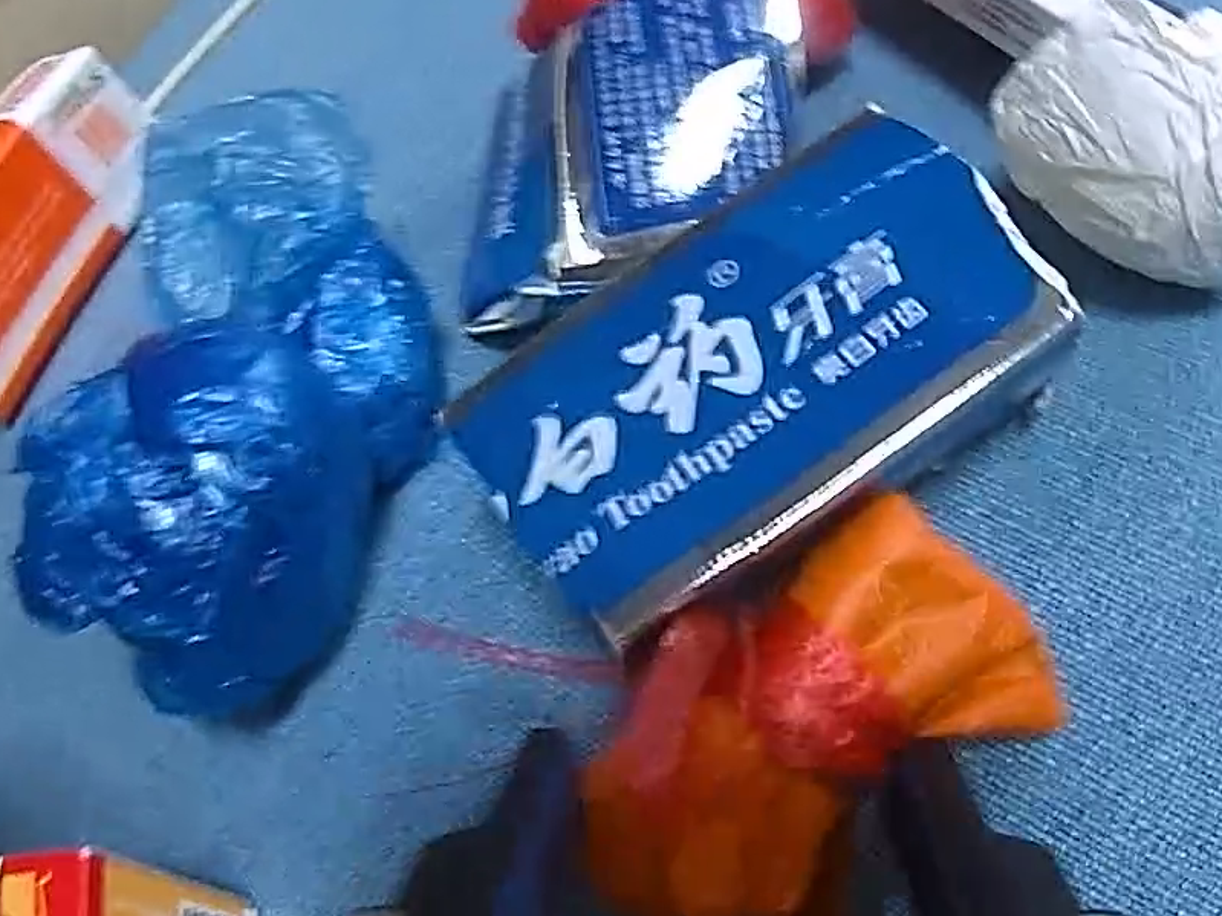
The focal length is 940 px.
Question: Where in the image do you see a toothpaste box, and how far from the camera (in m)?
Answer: (760, 386), 0.124 m

